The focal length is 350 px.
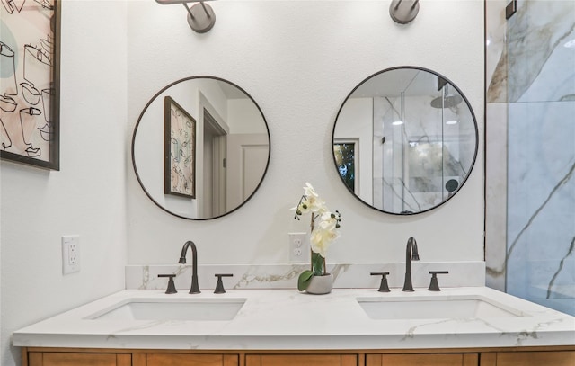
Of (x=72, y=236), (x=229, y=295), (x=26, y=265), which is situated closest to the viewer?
(x=26, y=265)

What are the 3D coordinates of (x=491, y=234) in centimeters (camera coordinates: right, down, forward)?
(90, 23, 155)

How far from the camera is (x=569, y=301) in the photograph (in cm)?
126

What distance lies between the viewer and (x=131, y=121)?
5.27ft

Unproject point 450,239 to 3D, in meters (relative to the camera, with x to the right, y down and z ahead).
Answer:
(0.73, 0.25, 1.56)

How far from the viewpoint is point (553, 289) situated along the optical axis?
1.32m

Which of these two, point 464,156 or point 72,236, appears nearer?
point 72,236

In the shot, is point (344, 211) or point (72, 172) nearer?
point (72, 172)

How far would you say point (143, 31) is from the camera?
162 centimetres

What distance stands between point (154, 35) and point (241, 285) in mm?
1205

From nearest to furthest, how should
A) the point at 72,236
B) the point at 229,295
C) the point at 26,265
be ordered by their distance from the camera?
1. the point at 26,265
2. the point at 72,236
3. the point at 229,295

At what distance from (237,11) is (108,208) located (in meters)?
1.04

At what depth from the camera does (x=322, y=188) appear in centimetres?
157

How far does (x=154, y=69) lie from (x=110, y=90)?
241 millimetres

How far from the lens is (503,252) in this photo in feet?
4.98

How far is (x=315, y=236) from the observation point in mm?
1392

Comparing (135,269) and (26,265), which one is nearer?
(26,265)

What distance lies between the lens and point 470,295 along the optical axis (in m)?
1.41

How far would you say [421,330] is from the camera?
98cm

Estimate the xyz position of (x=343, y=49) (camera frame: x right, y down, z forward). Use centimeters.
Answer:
(25, -60, 159)

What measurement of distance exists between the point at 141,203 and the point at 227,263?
0.48 metres

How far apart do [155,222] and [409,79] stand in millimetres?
1309

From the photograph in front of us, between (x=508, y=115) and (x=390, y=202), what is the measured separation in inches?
25.2
